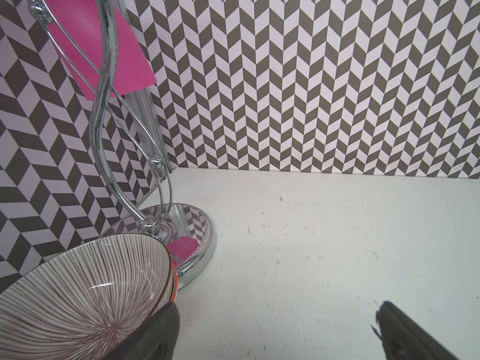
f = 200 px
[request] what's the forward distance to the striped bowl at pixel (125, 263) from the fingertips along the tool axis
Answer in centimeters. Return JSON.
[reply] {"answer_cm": 11.6}
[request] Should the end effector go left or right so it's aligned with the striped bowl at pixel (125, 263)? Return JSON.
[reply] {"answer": "left"}
